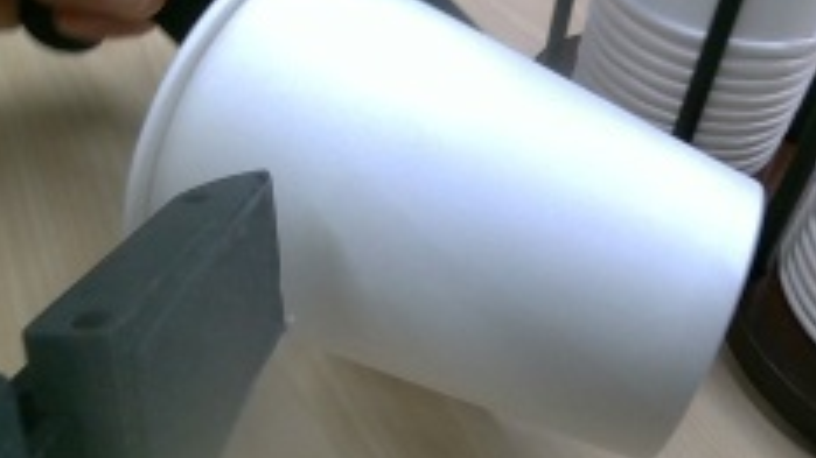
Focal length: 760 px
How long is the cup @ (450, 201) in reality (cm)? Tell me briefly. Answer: The object referred to as the cup @ (450, 201) is roughly 9.5 cm long.
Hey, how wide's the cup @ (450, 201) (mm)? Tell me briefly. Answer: The cup @ (450, 201) is roughly 61 mm across.
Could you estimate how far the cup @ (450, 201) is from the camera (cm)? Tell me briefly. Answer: The depth of the cup @ (450, 201) is 11.7 cm.
